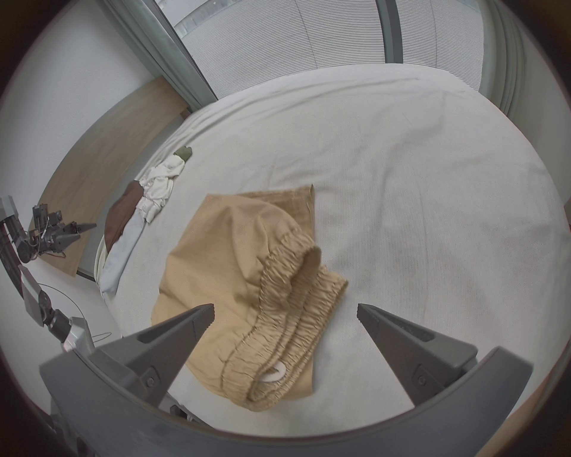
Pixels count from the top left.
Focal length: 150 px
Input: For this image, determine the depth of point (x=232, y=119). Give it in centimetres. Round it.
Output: Roughly 50 cm.
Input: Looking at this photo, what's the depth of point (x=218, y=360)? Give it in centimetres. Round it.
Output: Roughly 10 cm.
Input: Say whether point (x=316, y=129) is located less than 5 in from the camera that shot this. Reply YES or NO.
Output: NO.
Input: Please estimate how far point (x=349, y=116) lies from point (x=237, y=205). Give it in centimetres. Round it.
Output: Roughly 31 cm.
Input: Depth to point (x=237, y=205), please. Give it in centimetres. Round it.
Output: Roughly 18 cm.
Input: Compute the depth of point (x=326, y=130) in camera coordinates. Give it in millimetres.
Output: Roughly 276 mm.
